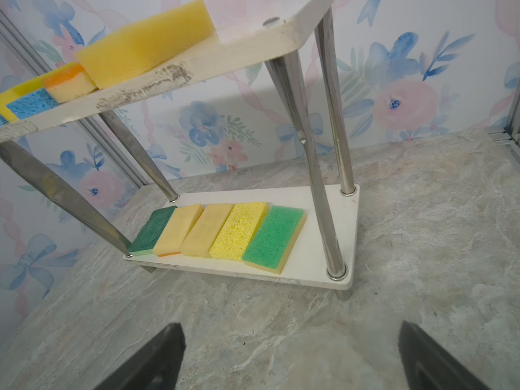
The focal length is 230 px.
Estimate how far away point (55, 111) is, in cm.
22.6
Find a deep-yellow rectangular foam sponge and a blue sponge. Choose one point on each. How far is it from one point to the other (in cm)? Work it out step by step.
Deep-yellow rectangular foam sponge: pixel (184, 218), depth ≈ 50.4 cm
Blue sponge: pixel (38, 101), depth ≈ 22.5 cm
Offset in the image plane ≈ 12.4 cm
Depth offset = 50.4 − 22.5 = 27.9 cm
Total distance = √(offset in the image plane² + depth offset²) = √(12.4² + 27.9²) = 30.5 cm
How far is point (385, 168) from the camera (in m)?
0.543
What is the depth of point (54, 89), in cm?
21.7
